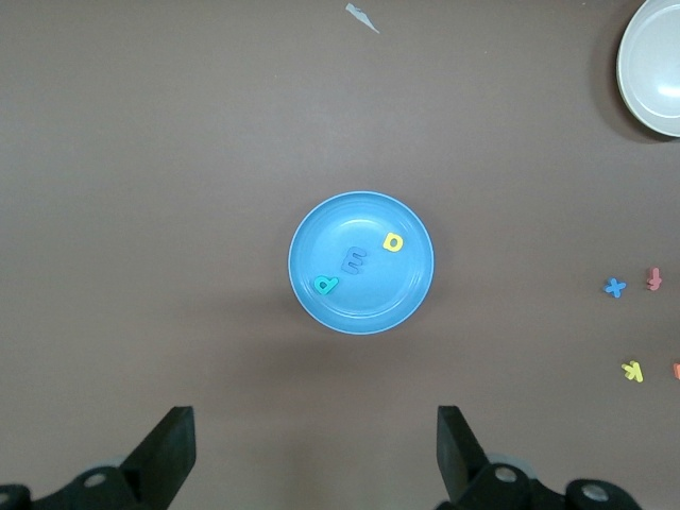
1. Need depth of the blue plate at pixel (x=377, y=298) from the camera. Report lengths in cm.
Approx. 58.3 centimetres.
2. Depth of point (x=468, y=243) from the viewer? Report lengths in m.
Approx. 0.584 metres.
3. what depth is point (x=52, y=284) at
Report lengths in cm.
Approx. 57.9 centimetres.
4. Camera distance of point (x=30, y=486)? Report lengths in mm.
Approx. 621 millimetres.
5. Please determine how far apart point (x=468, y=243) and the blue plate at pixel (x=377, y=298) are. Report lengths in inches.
Approx. 5.9 inches.
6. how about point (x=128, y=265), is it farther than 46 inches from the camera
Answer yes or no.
No.
